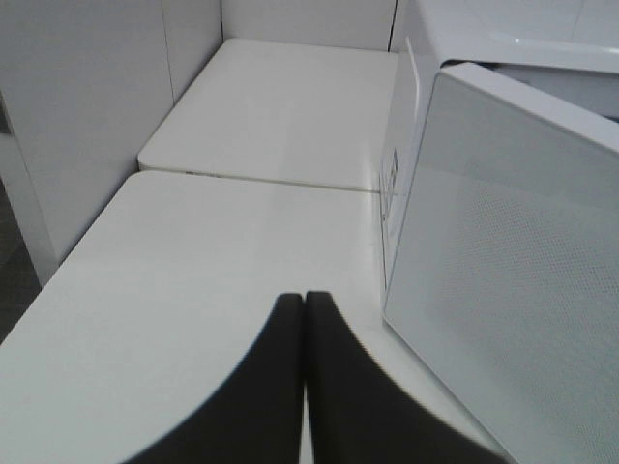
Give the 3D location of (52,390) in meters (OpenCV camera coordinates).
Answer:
(-0.205, 0.144, 0.387)

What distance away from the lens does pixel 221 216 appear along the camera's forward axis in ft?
1.940

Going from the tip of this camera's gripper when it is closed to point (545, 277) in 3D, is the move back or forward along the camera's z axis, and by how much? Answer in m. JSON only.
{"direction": "forward", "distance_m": 0.169}

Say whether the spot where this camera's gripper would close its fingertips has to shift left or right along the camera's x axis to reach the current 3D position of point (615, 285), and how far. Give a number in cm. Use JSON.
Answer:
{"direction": "right", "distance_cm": 16.2}

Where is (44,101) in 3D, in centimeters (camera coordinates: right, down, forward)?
(-25.0, -10.5, 45.9)

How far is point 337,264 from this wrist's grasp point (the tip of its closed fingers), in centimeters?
41.4

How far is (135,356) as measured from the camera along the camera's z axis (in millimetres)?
418

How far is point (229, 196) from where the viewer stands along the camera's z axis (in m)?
0.627

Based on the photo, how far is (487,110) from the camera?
29.2cm

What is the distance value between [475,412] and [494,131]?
0.743 ft

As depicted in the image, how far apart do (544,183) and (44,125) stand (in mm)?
435

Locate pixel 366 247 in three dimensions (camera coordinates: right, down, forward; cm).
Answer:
(6.9, 4.3, 55.9)

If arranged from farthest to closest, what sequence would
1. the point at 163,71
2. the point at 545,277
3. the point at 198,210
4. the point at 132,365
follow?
1. the point at 163,71
2. the point at 198,210
3. the point at 132,365
4. the point at 545,277

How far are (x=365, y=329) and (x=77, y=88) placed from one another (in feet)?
1.279

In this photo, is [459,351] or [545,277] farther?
[459,351]

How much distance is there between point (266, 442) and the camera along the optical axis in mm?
62

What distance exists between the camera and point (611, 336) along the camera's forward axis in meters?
0.263

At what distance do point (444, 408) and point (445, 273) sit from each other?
12.0 centimetres

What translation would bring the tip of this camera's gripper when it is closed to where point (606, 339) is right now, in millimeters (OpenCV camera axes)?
(165, 39, 145)

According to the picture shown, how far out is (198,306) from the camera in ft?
1.536

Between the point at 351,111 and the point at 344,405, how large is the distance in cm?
81.7

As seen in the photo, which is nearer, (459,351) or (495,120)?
(495,120)

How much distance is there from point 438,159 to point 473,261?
0.249 ft

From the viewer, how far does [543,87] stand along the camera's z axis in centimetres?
33.4

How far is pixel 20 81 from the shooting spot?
42.2 cm

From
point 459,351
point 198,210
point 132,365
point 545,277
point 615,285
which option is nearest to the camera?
point 615,285

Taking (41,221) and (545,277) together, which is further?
(41,221)
